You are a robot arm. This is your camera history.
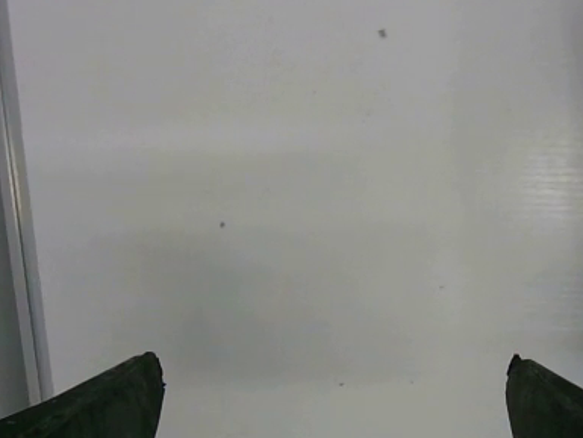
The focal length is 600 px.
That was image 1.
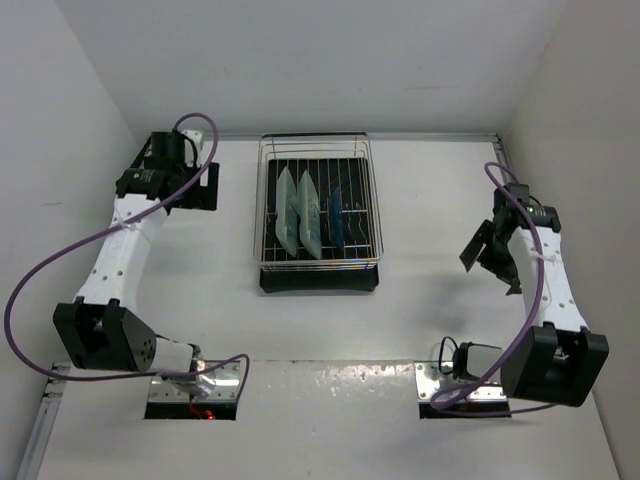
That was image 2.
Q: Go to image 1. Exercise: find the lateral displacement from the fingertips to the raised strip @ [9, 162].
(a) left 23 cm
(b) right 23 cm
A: a
